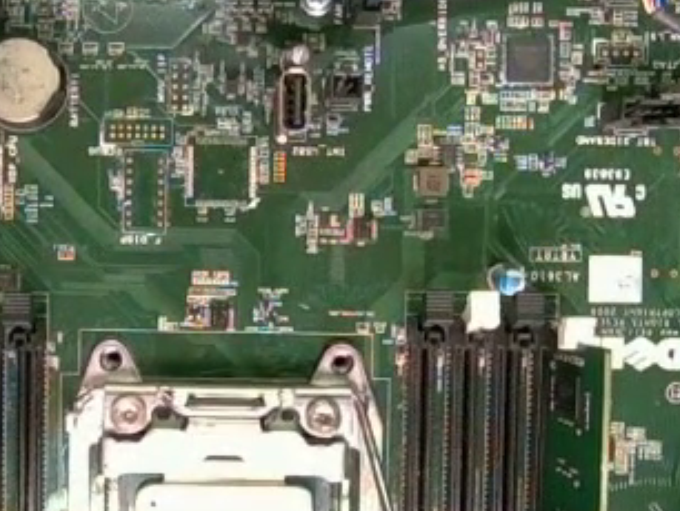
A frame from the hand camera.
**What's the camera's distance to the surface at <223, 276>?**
21.2 cm

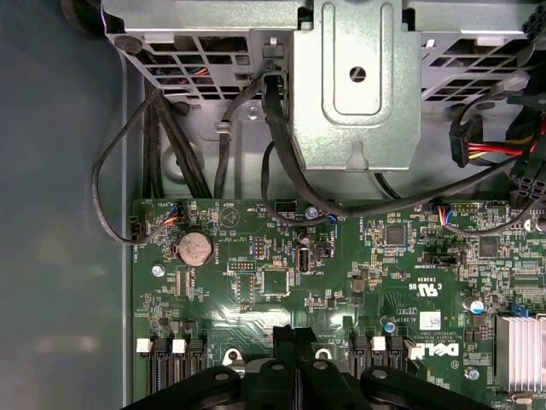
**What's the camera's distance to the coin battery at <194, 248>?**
20.2 cm

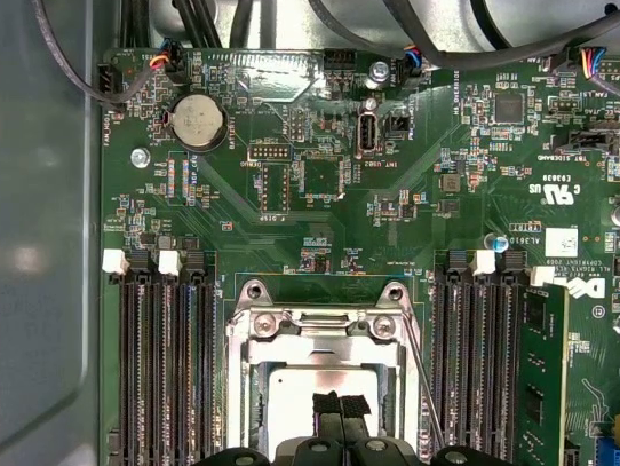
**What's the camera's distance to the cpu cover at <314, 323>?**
17.4 cm

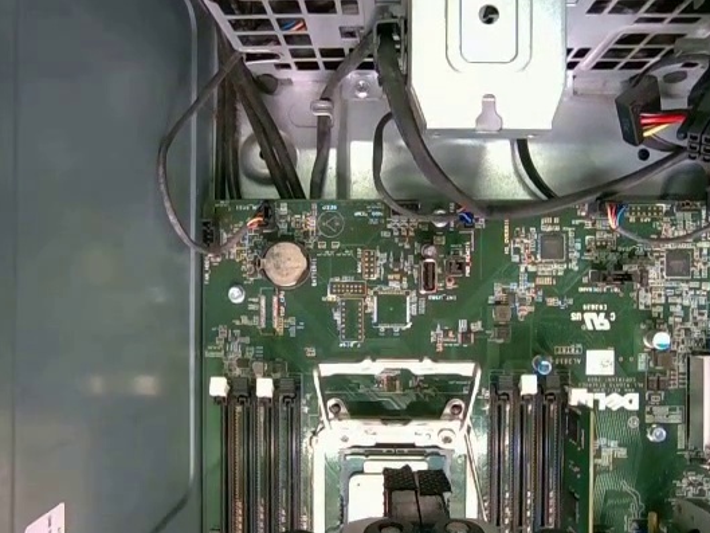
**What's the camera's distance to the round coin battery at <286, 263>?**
24.4 cm

